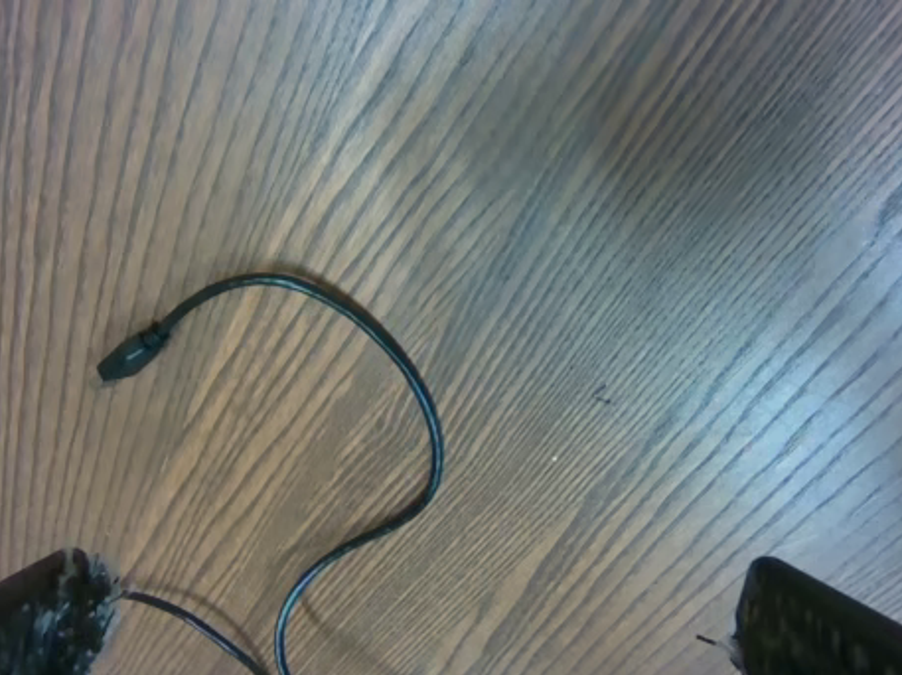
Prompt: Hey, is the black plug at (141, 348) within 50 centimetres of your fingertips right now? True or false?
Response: true

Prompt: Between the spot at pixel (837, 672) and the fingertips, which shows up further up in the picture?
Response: the fingertips

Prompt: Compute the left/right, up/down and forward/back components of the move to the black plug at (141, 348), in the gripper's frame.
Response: left 12.7 centimetres, then down 4.2 centimetres, then forward 18.0 centimetres

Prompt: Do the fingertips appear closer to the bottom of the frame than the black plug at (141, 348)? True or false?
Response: true

